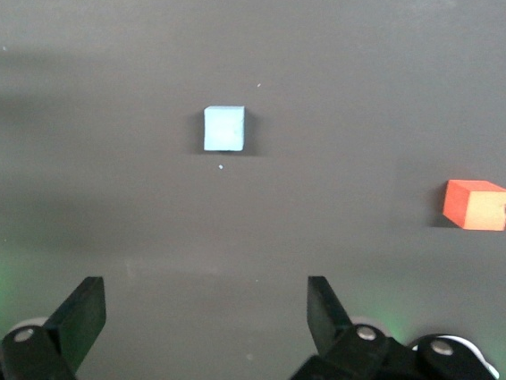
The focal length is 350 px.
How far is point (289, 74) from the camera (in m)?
0.549
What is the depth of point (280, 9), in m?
0.526
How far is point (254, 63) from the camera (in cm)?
54.9
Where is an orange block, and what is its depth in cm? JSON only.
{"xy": [475, 203], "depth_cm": 51.5}
